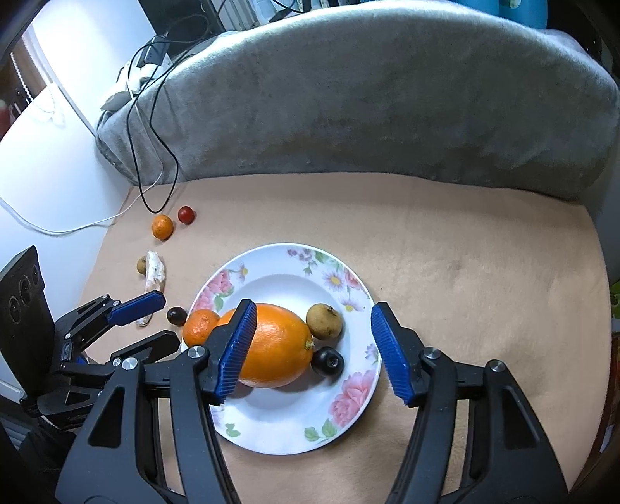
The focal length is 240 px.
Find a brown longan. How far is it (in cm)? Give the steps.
Position in the image: (325, 321)
Edge pixels: (315, 303), (334, 339)
Apparent size = √((334 − 315)² + (339 − 303)²) = 41 px
Actual size ≈ 3.0 cm
Distance from the camera = focal length × actual size / apparent size = 240 × 3.0 / 41 = 17.6 cm
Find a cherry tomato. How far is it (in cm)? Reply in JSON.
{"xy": [185, 214], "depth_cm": 31.0}
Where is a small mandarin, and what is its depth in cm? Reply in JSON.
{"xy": [161, 226], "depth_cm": 30.7}
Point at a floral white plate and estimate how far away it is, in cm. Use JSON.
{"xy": [279, 422], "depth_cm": 14.6}
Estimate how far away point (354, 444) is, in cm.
13.1
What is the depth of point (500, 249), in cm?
17.5
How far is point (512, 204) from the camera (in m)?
0.191
